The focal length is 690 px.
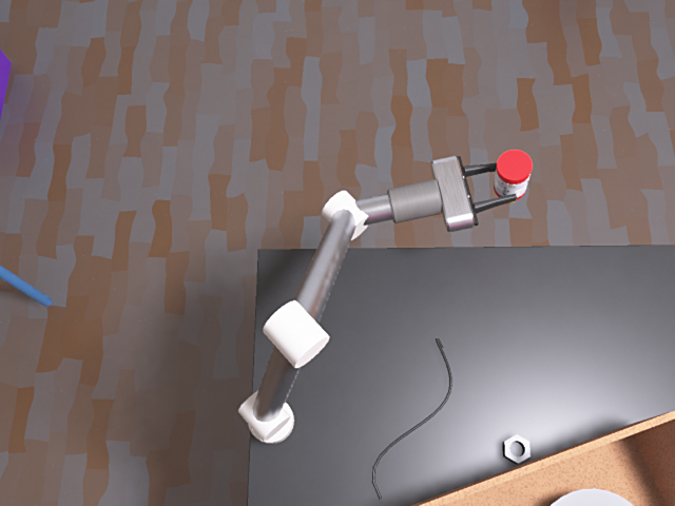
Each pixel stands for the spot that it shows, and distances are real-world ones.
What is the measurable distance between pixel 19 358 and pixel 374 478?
132.3 cm

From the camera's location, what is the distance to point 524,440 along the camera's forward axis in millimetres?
1085

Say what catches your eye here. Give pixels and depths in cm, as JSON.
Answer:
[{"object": "bottle", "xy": [513, 174], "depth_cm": 101.9}, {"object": "nut", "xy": [523, 445], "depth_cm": 108.6}]

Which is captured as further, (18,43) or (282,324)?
(18,43)

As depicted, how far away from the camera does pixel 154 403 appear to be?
1924 mm

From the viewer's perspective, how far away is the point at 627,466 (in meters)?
1.081

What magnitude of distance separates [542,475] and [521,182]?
461mm

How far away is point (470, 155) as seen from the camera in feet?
7.071

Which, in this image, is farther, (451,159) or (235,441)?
(235,441)

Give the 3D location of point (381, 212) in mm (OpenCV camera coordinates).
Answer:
(68, -63, 1066)

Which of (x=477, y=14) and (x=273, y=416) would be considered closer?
(x=273, y=416)

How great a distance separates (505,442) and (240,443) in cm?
97.9

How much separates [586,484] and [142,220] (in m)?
1.512

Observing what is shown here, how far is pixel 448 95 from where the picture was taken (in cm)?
223.3

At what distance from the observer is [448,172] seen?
42.25 inches

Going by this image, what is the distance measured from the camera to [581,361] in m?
1.145

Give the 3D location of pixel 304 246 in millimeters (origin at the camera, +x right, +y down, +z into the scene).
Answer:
(-100, -21, 2070)

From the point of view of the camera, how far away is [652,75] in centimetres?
223.2
